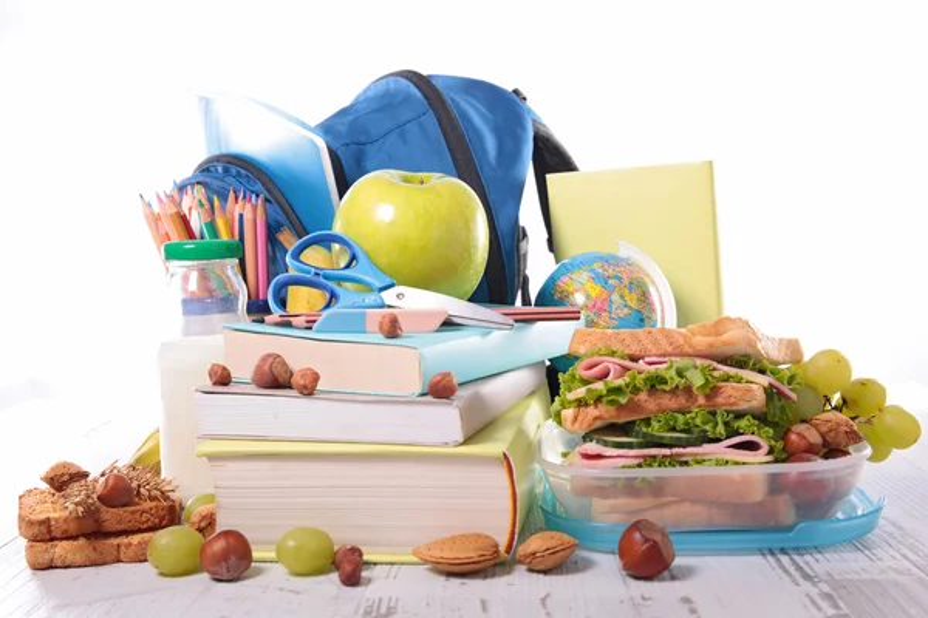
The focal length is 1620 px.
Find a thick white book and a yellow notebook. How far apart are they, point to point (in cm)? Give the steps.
Thick white book: at (359, 413), depth ≈ 82.5 cm
Yellow notebook: at (382, 487), depth ≈ 83.0 cm
Offset in the image plane ≈ 4.0 cm
Depth offset = 83.0 - 82.5 = 0.5 cm
Straight-line distance = √(offset in the image plane² + depth offset²) = √(4.0² + 0.5²) = 4.0 cm
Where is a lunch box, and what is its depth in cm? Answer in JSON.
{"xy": [696, 488], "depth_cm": 81.9}
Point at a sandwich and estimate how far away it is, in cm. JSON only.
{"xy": [679, 422], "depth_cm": 82.6}
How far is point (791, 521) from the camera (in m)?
0.828
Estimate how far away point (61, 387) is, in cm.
170.4
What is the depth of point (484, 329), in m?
0.923
